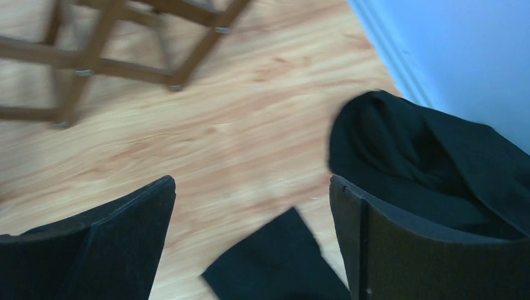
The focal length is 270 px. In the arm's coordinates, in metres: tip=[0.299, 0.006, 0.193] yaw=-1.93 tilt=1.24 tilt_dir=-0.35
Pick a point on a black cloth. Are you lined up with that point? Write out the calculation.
Black cloth: pixel (431, 160)
Where the gripper would land if it went straight down: (259, 220)
Error right in the image ≈ 0.181 m
Error up in the image ≈ 0.055 m
Image right, in the arm's axes = (cos(yaw), sin(yaw)) = (cos(-1.93), sin(-1.93)) = (-0.352, -0.936)
Image up, in the arm's axes = (-sin(yaw), cos(yaw)) = (0.936, -0.352)
Move = error right * image right + error up * image up = 0.181 * (-0.352, -0.936) + 0.055 * (0.936, -0.352) = (-0.012, -0.189) m
Goal = tip + move = (0.299, 0.006) + (-0.012, -0.189) = (0.287, -0.183) m
Distance to move = sqrt((-0.012)^2 + (-0.189)^2) = 0.189 m
Lined up (within 0.02 m)? 0.189 >= 0.02, so no
